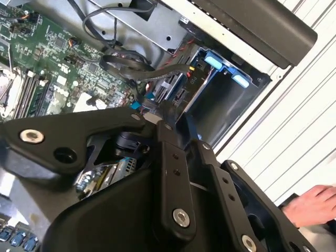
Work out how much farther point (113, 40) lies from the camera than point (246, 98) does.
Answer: 3.8 inches.
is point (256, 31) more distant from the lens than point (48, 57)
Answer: No.
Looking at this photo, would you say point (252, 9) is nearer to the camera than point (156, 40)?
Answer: Yes.
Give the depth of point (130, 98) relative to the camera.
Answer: 13.6 inches.
